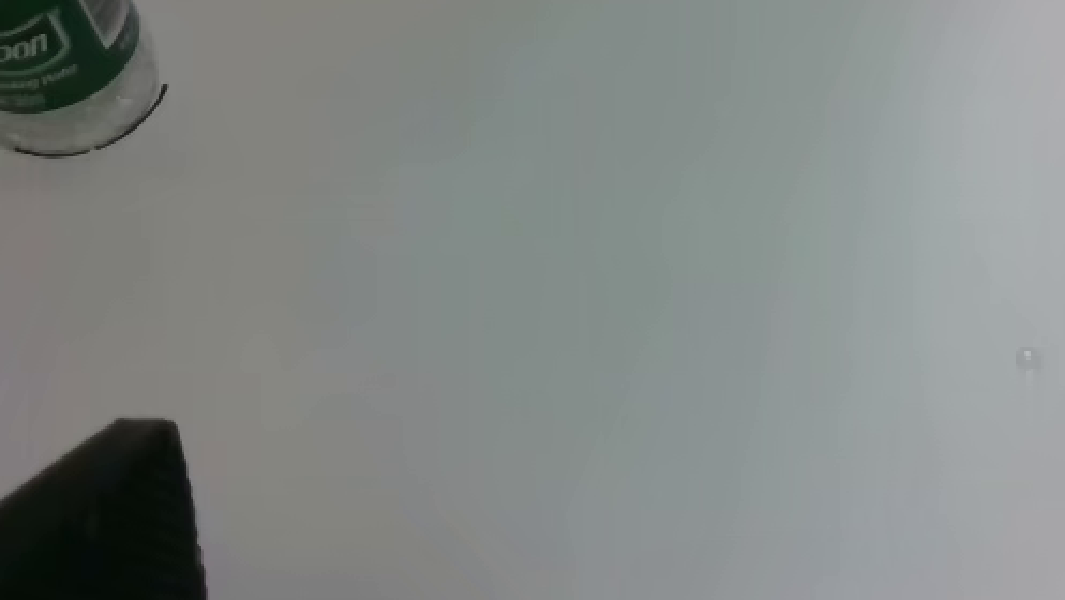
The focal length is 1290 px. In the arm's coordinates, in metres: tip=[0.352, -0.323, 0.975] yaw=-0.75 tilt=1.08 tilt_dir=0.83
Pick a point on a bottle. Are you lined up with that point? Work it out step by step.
Bottle: pixel (52, 33)
Where the gripper would land if lowered vertically: below the picture
Offset right in the picture ≈ -0.190 m
Offset up in the picture ≈ 0.237 m
Picture right, in the arm's axes = (cos(yaw), sin(yaw)) = (cos(-0.75), sin(-0.75)) = (0.732, -0.682)
Picture up, in the arm's axes = (-sin(yaw), cos(yaw)) = (0.682, 0.732)
Move = offset right · picture right + offset up · picture up = -0.190 · (0.732, -0.682) + 0.237 · (0.682, 0.732) = (0.023, 0.303) m
New position = tip + move = (0.352, -0.323) + (0.023, 0.303) = (0.375, -0.020) m
Distance to move = √(0.023² + 0.303²) = 0.304 m
Lined up (within 0.02 m)? 0.304 ≥ 0.02, so no
